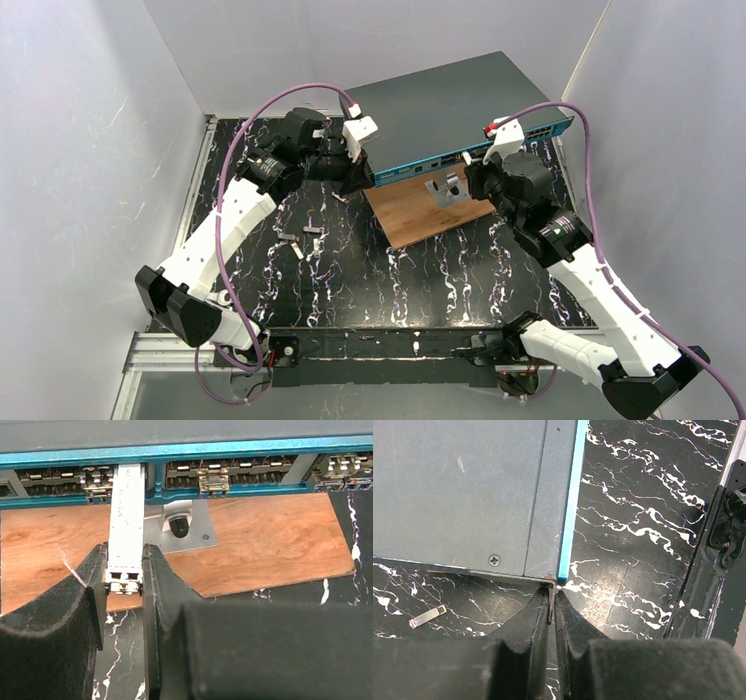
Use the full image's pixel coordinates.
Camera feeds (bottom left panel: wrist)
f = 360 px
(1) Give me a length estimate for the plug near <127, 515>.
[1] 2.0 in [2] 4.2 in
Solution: 1
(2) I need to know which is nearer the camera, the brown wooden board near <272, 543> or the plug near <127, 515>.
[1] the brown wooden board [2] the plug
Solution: 2
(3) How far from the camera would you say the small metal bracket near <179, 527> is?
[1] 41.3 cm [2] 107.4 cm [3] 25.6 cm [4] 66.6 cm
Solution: 1
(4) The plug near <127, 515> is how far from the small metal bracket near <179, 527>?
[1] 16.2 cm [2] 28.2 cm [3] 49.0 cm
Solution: 2
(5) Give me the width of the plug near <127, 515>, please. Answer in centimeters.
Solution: 1.3 cm
